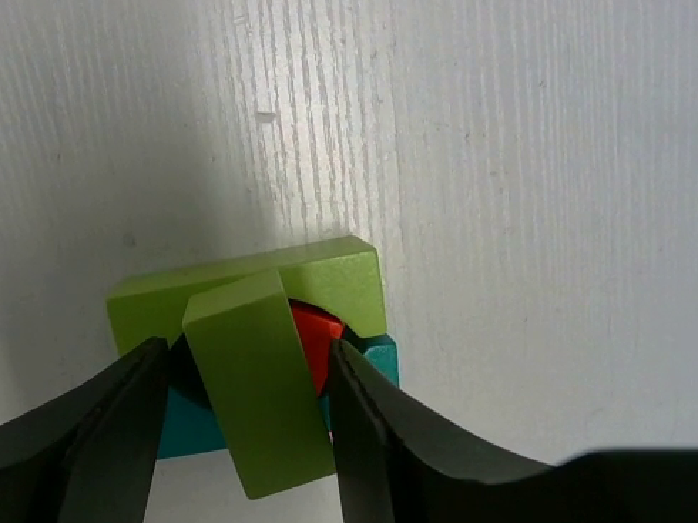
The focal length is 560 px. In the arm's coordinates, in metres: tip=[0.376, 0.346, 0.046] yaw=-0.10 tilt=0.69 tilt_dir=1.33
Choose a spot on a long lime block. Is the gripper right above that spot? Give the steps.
Long lime block: at (240, 328)
Spot straight below the gripper: (247, 352)
Error right in the image ≈ -0.003 m
Error up in the image ≈ 0.011 m
Image right, in the arm's axes = (cos(yaw), sin(yaw)) = (cos(-0.10), sin(-0.10)) = (0.995, -0.100)
Image up, in the arm's axes = (-sin(yaw), cos(yaw)) = (0.100, 0.995)
Move = error right × image right + error up × image up = -0.003 × (0.995, -0.100) + 0.011 × (0.100, 0.995) = (-0.002, 0.011) m
Target = tip + move = (0.376, 0.346) + (-0.002, 0.011) = (0.374, 0.357) m
Length of the move = √((-0.002)² + 0.011²) = 0.011 m
Lined up (within 0.02 m)? 0.011 < 0.02, so yes
